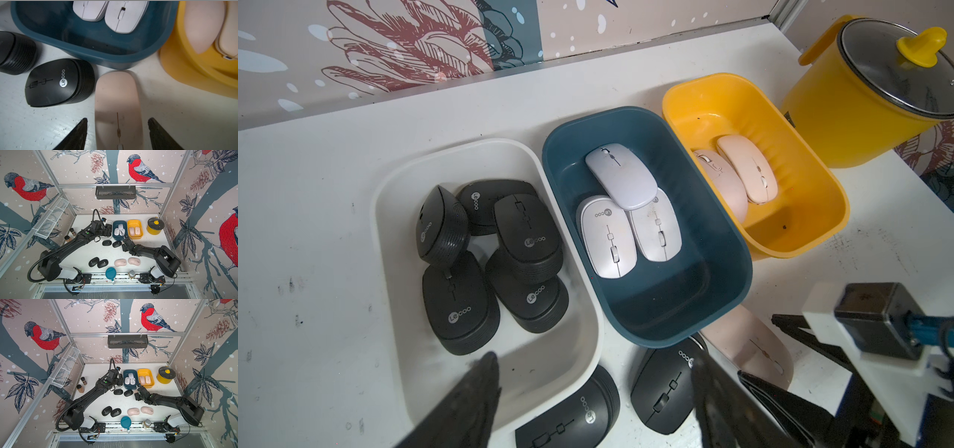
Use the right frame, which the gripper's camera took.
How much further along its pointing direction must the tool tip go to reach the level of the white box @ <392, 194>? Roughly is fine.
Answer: The forward offset of the white box @ <392, 194> from the gripper's fingertips along the approach axis is 0.17 metres.
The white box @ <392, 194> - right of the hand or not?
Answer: No
